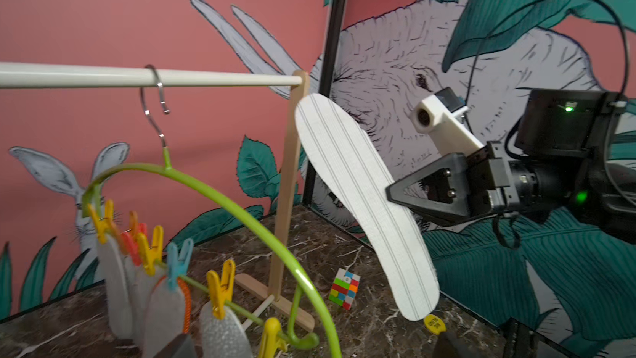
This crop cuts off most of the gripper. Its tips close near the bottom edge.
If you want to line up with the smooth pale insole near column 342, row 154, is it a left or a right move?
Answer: right
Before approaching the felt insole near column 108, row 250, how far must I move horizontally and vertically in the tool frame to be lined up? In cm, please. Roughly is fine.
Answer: left: 28, down: 13
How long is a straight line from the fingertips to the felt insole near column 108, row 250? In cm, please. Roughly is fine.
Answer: 39
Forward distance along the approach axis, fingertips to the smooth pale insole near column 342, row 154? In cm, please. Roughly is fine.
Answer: 20
